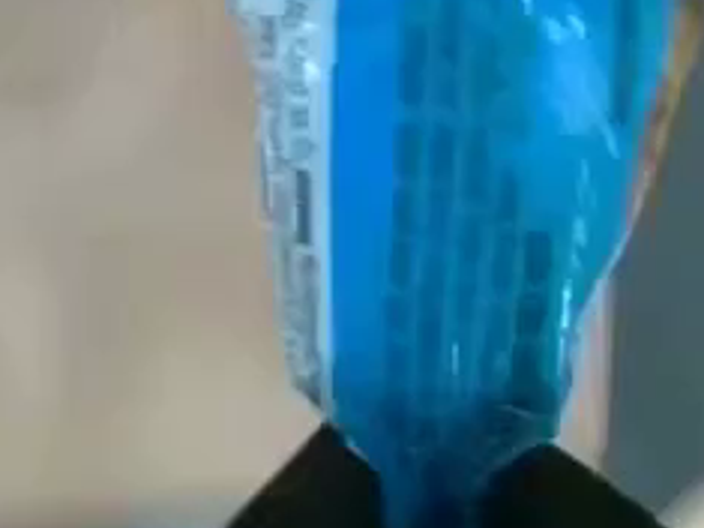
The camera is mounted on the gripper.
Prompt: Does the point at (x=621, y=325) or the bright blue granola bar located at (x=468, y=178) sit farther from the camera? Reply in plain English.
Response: The point at (x=621, y=325) lies farther out.

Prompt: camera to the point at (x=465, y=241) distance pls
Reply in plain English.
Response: 80 mm or so.

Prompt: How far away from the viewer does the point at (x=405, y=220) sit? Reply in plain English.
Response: Roughly 80 mm.

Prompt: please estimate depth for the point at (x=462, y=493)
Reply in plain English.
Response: Around 85 mm.

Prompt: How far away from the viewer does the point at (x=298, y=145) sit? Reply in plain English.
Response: Somewhere near 80 mm.

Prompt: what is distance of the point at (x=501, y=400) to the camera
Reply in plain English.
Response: Close to 82 mm.

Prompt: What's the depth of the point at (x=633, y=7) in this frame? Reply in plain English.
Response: The depth is 80 mm.

